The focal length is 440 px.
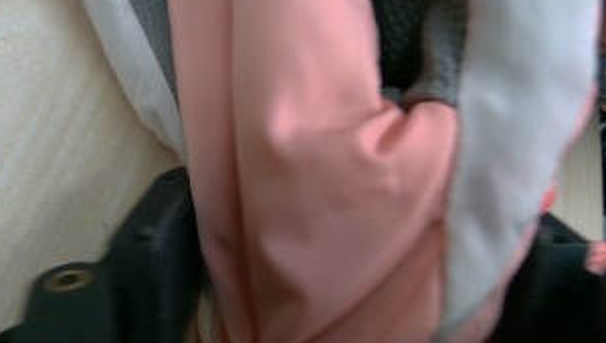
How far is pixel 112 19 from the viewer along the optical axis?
9.5 centimetres

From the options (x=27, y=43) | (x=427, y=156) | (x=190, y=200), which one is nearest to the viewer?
(x=427, y=156)

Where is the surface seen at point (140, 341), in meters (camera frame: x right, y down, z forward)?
(-0.026, 0.027, 0.068)

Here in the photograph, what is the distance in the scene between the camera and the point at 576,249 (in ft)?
0.225

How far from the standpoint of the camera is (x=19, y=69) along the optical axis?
98 mm

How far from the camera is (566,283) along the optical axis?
0.069m

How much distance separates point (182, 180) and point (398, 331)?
4.7 centimetres

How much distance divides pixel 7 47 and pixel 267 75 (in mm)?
75

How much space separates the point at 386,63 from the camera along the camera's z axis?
7.1 cm

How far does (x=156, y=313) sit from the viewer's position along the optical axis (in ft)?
0.220

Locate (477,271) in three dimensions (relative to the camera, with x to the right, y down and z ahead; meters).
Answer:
(0.024, 0.014, 0.062)

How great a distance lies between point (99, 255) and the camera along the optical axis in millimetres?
96

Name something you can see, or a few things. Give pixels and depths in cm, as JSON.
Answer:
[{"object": "glove", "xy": [314, 231], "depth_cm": 6.3}]

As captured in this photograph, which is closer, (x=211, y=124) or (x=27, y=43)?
(x=211, y=124)

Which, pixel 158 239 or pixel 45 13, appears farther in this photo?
pixel 45 13

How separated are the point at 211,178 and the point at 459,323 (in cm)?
4.3

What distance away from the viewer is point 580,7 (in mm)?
57

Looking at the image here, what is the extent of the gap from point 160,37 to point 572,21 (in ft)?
0.247
